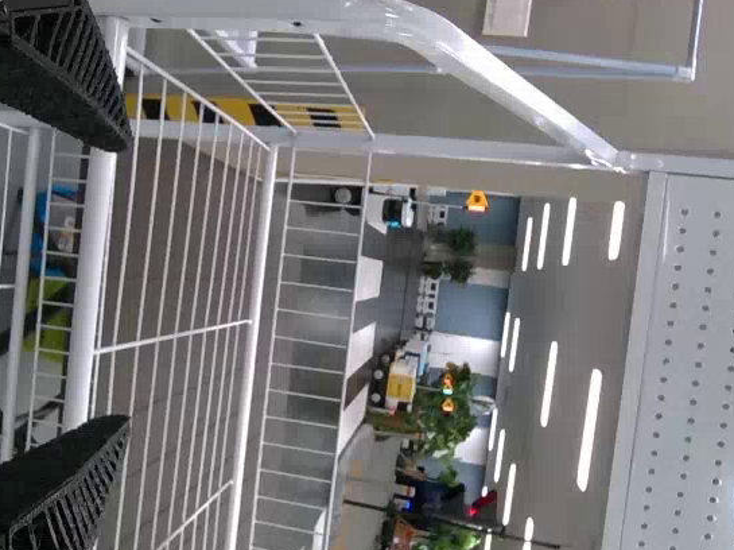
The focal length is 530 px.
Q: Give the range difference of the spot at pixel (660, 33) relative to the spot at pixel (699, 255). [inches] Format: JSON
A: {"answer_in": 36.8}
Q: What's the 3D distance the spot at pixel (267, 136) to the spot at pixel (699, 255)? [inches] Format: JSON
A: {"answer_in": 15.7}
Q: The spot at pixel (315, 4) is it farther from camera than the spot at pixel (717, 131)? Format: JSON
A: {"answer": false}
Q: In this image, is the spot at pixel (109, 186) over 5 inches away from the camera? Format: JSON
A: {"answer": true}
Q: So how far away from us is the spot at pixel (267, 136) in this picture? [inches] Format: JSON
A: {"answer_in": 20.0}
